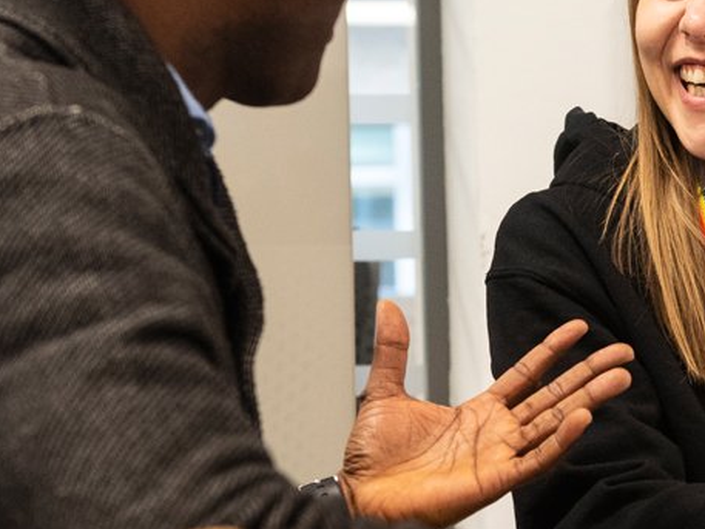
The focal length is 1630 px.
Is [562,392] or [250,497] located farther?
[562,392]

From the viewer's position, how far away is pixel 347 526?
79 centimetres

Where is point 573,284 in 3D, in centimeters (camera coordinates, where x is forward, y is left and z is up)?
(187, -25, -2)

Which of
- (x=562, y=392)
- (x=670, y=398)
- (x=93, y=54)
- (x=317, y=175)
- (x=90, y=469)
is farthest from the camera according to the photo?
(x=317, y=175)

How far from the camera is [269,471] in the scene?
0.78m

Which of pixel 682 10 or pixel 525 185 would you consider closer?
pixel 682 10

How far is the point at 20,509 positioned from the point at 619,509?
40.7 inches

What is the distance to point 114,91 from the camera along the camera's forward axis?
0.93 m

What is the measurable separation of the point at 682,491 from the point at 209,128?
2.54ft

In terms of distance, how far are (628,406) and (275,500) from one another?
108 centimetres

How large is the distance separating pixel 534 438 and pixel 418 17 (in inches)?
60.3

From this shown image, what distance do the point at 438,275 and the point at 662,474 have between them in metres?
1.14

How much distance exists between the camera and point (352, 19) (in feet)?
9.06

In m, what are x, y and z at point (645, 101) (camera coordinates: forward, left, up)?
(1.99, -0.36, 0.20)

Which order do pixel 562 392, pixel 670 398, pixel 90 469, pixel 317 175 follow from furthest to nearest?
pixel 317 175
pixel 670 398
pixel 562 392
pixel 90 469

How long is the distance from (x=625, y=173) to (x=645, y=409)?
33 centimetres

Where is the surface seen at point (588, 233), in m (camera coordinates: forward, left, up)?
(1.91, -0.28, 0.04)

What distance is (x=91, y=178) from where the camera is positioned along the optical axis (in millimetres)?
799

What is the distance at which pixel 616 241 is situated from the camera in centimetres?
190

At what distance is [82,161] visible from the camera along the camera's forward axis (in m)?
0.81

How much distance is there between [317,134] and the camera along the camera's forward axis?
2683 mm

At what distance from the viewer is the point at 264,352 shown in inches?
106
